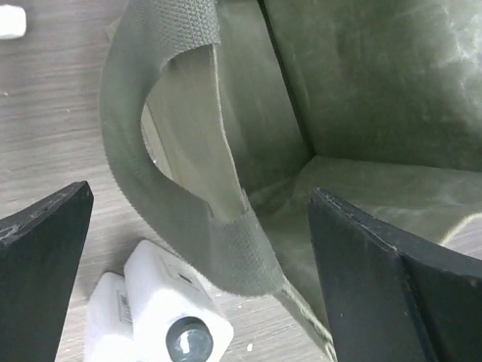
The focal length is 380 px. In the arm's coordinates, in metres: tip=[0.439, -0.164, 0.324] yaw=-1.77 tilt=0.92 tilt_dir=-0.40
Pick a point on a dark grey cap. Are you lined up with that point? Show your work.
Dark grey cap: at (189, 338)
Where the gripper would land if lowered straight down: (155, 172)
Gap right in the image ~ 0.027 m
Gap up in the image ~ -0.124 m
Image right, in the arm's axes = (cos(yaw), sin(yaw)) = (cos(-1.77), sin(-1.77)) = (-0.198, -0.980)
Image up, in the arm's axes = (-sin(yaw), cos(yaw)) = (0.980, -0.198)
Move = gap right * image right + gap up * image up = 0.027 * (-0.198, -0.980) + (-0.124) * (0.980, -0.198) = (-0.127, -0.002) m
New position = tip + move = (0.439, -0.164) + (-0.127, -0.002) = (0.312, -0.166) m
Length of the move = sqrt((-0.127)**2 + (-0.002)**2) = 0.127 m
Lined up (within 0.02 m)? 0.127 >= 0.02, so no
